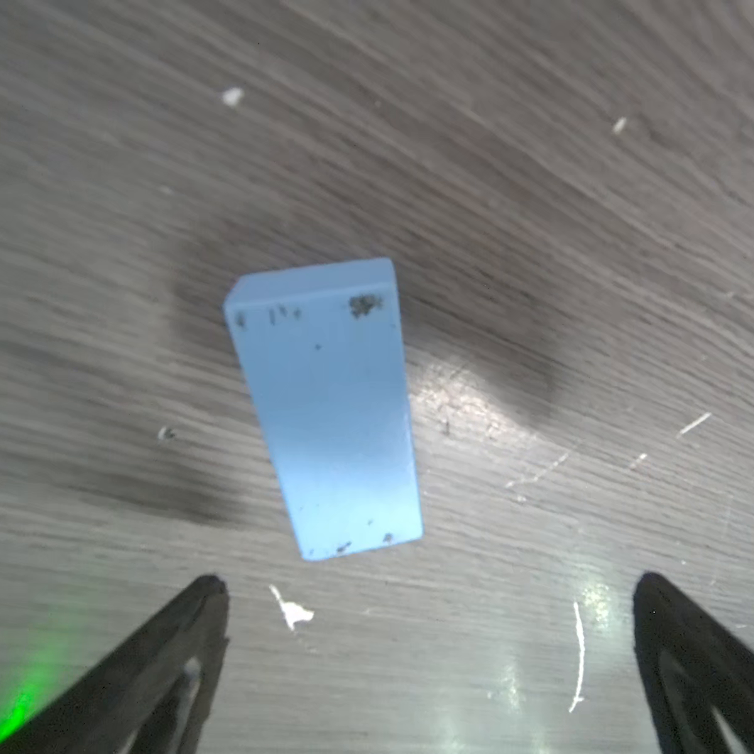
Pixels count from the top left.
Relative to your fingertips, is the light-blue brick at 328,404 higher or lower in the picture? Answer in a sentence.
The light-blue brick at 328,404 is higher in the picture.

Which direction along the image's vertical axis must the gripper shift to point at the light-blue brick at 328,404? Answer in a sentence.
Move the hand up.

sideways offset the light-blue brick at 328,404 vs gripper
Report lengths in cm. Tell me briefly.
About 1.7 centimetres to the left.

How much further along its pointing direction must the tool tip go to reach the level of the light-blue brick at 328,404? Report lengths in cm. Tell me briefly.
0.7 centimetres in the pointing direction.

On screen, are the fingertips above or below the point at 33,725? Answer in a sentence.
The fingertips appear above the point at 33,725 in the picture.

